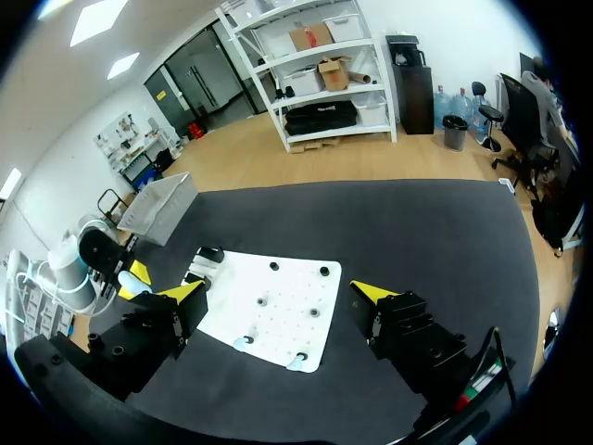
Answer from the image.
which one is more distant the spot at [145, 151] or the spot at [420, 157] spot at [145, 151]
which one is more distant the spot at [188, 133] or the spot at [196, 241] spot at [188, 133]
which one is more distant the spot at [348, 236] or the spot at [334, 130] spot at [334, 130]
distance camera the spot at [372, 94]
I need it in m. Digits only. 1.50
